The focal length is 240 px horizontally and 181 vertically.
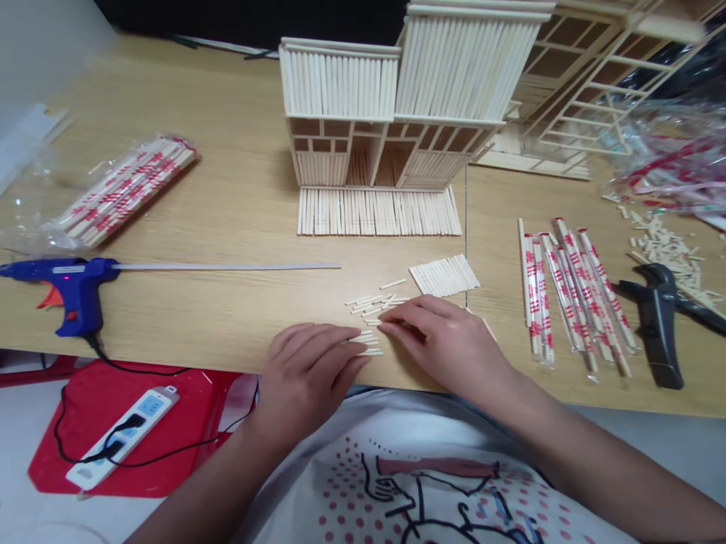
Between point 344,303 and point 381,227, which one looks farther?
point 381,227

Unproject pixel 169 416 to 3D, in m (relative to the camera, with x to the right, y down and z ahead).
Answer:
(-0.371, 0.370, 0.418)

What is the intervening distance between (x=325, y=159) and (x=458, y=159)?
0.152m

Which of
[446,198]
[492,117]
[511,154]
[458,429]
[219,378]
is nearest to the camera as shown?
[492,117]

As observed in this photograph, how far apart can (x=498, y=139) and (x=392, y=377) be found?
47.8cm

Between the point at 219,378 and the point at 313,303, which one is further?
the point at 219,378

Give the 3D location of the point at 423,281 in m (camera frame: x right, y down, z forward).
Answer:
(0.072, 0.016, 0.297)

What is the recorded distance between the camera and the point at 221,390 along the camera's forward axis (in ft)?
1.452

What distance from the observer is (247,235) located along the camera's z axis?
0.943ft

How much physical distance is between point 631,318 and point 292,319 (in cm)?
42.7

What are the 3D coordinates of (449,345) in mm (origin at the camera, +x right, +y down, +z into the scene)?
(68, 78, 197)

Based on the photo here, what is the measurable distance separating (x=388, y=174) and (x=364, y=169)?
3.6 cm

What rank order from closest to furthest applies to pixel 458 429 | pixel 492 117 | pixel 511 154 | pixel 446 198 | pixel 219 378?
pixel 492 117
pixel 458 429
pixel 446 198
pixel 511 154
pixel 219 378

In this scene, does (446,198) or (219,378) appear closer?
(446,198)

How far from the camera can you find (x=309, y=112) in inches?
8.23

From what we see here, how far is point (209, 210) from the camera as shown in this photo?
11.57 inches

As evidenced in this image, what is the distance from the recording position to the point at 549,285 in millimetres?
328

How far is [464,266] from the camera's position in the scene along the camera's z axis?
1.022ft

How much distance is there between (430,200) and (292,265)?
0.221m

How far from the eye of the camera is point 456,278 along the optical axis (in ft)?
0.995

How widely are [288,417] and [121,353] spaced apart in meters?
0.197

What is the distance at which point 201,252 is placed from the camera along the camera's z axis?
272 mm

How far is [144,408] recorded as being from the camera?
38.7cm
